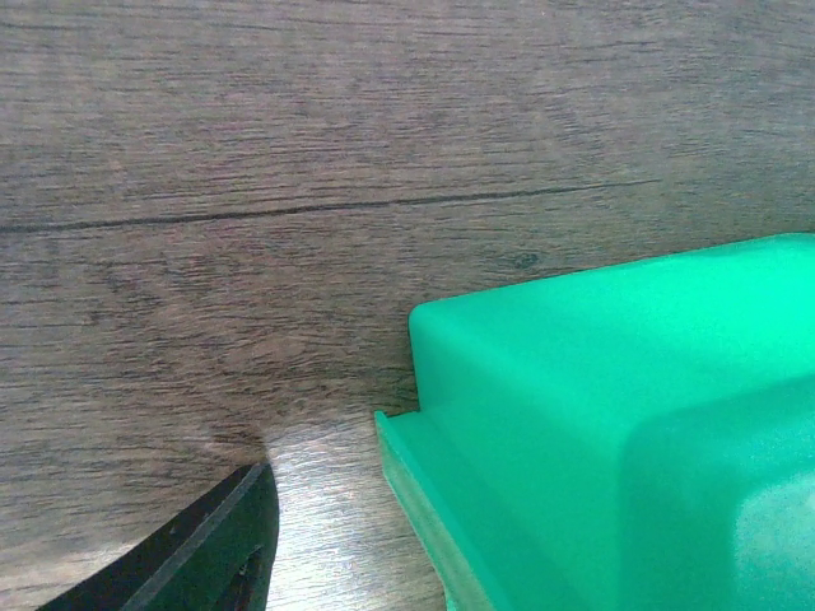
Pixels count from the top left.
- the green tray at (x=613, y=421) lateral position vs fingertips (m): 0.020 right
